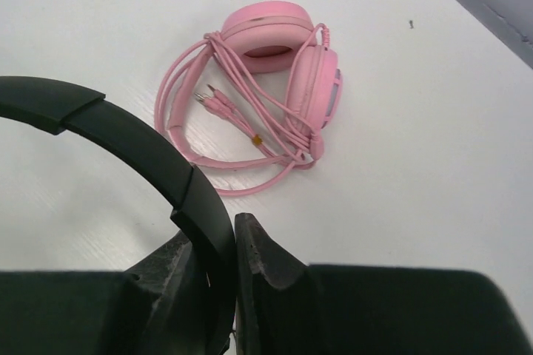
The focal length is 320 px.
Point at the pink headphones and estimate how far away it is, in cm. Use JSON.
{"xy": [263, 42], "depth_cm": 31.4}
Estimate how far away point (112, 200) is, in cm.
38.0
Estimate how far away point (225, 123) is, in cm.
39.5
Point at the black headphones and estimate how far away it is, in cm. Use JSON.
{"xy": [54, 105], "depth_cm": 8.3}
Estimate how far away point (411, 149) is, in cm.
40.5
